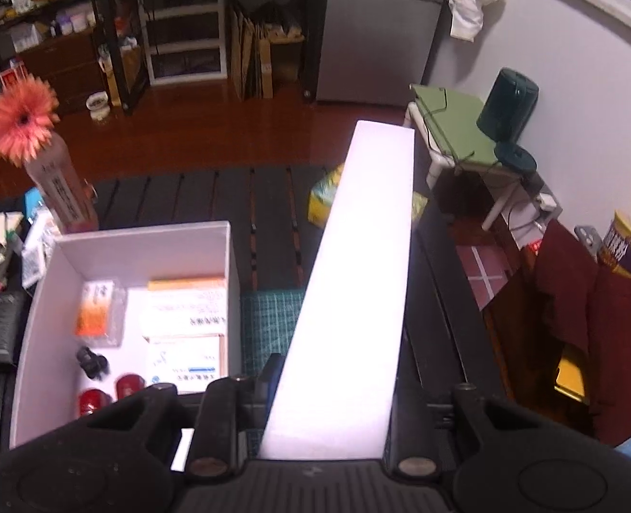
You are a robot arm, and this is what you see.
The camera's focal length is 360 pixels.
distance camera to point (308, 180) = 22.7 in.
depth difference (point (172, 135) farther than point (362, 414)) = 54.1 in.
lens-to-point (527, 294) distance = 21.0 in.
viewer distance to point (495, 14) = 38.9 in.
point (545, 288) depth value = 17.4 in.
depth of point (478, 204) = 50.8 in.
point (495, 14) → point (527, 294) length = 44.5 in.
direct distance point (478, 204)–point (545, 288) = 36.9 in.
